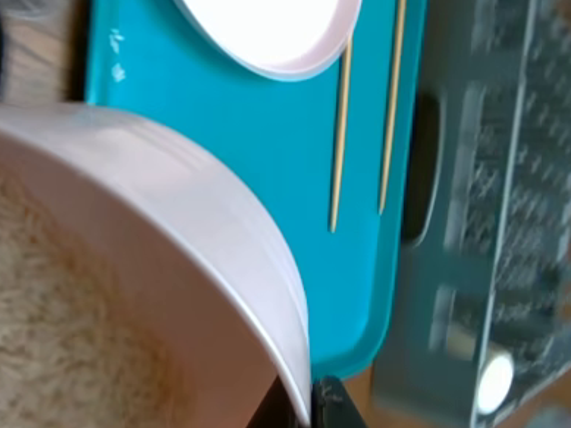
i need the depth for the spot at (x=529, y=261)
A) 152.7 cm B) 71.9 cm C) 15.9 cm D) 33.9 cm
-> B
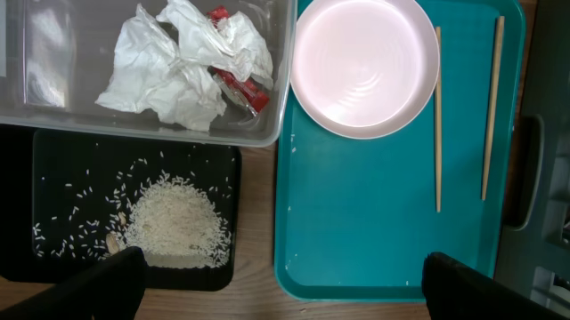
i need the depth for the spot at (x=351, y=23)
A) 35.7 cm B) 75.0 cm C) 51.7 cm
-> A
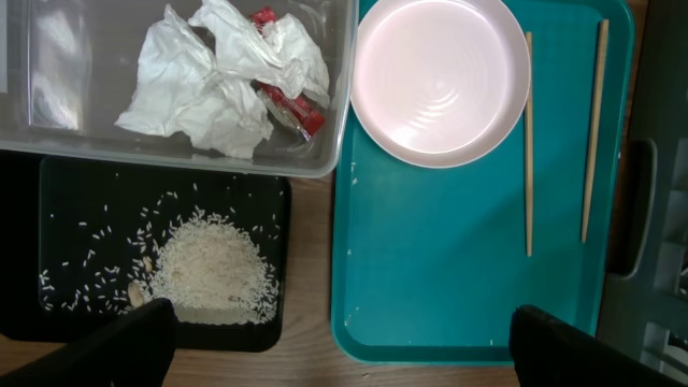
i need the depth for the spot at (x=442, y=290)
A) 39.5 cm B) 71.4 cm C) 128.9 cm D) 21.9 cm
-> A
